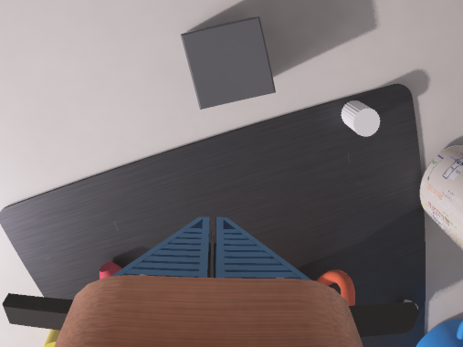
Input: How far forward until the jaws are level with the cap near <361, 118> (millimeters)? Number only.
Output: 111
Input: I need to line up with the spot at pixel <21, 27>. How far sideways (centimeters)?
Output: left 13.2
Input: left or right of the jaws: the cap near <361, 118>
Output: right
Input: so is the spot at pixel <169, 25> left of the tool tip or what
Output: yes
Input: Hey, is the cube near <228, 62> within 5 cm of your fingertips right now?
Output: no
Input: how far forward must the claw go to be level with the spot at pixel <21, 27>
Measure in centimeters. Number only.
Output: 13.5
